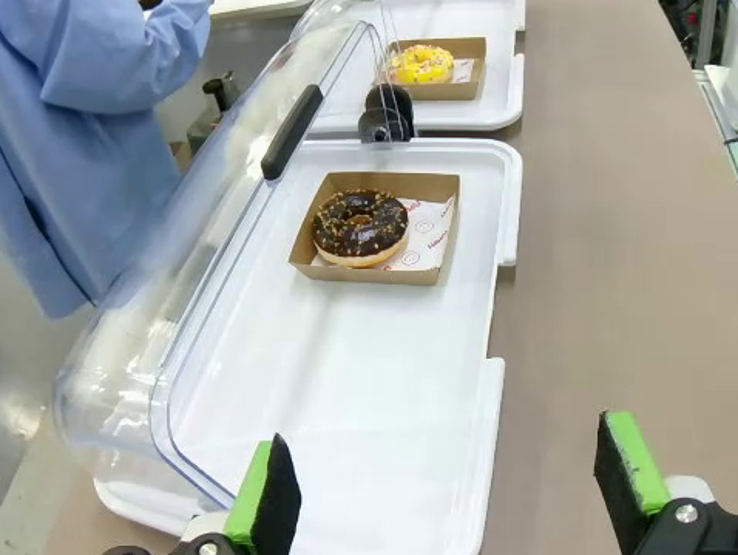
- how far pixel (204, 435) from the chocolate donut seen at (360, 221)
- roughly 9.5 inches
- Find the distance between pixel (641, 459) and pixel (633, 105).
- roughly 26.0 inches
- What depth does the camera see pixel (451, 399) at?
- roughly 16.5 inches
